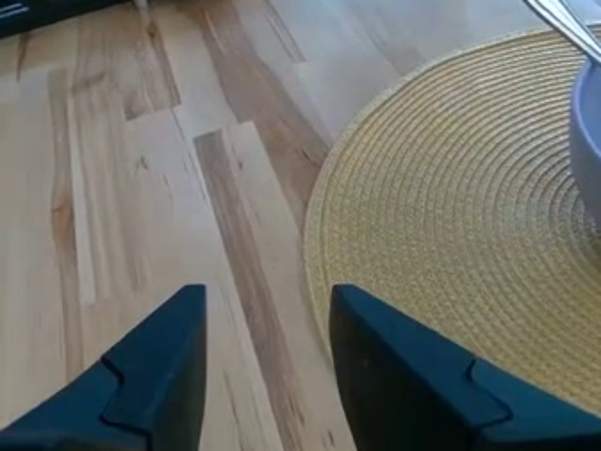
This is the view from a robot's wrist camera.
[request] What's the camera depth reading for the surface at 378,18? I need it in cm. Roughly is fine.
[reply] Depth: 45 centimetres.
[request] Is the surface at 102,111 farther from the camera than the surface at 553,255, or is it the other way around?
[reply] The surface at 102,111 is deeper.
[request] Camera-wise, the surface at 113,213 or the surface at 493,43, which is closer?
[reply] The surface at 113,213 is closer to the camera.
